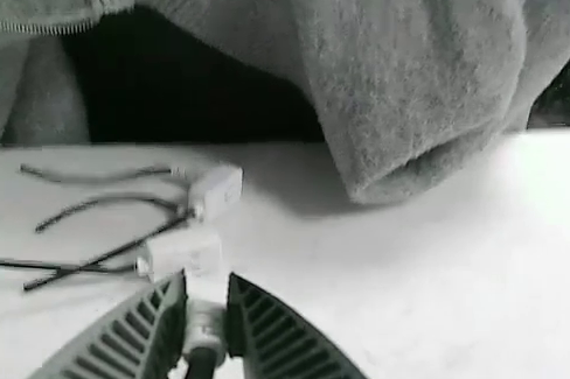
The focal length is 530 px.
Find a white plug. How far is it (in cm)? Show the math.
Pixel: (214, 192)
Endpoints: (205, 174), (228, 208)
Size in the image = √((228 - 205)² + (208 - 174)²) = 41 px
Real size ≈ 3.3 cm
Depth = focal length · real size / size in the image = 530 · 3.3 / 41 = 42.7 cm
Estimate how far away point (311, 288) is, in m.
0.36
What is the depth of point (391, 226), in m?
0.41
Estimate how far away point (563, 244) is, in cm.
40.3
